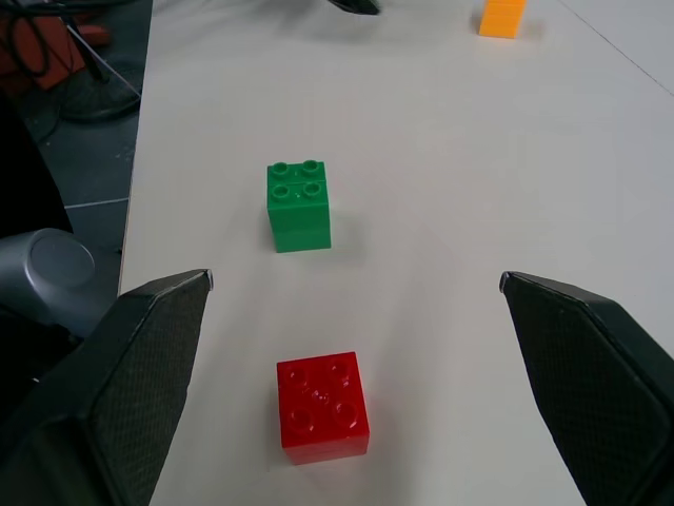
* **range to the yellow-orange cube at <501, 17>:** 33.8 centimetres
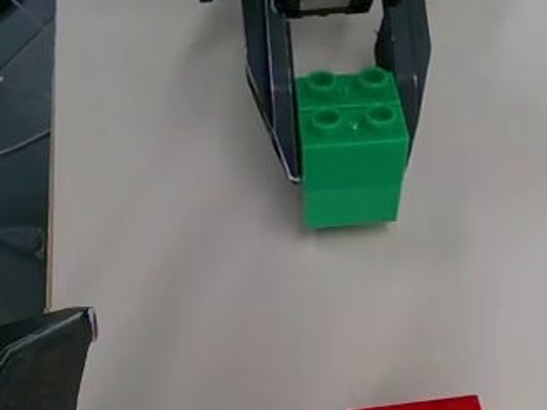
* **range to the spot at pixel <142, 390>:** 18.6 centimetres
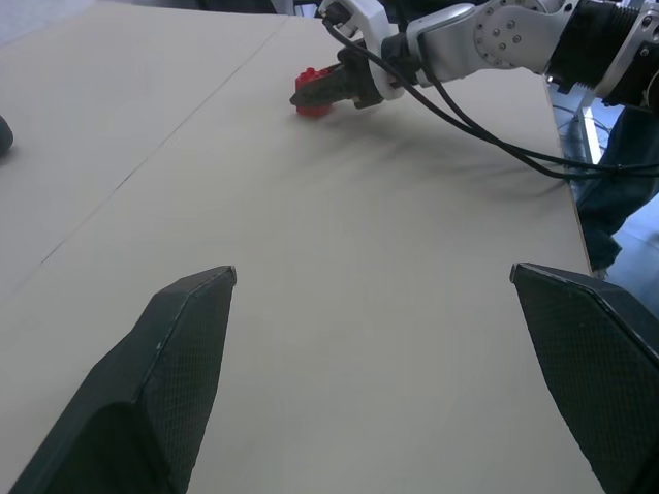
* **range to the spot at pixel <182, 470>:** 6.8 centimetres
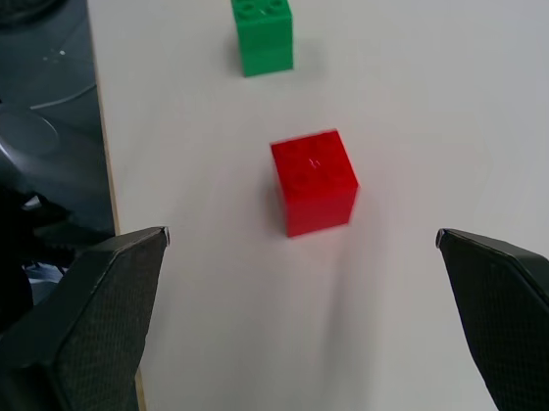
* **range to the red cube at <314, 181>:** 15.1 centimetres
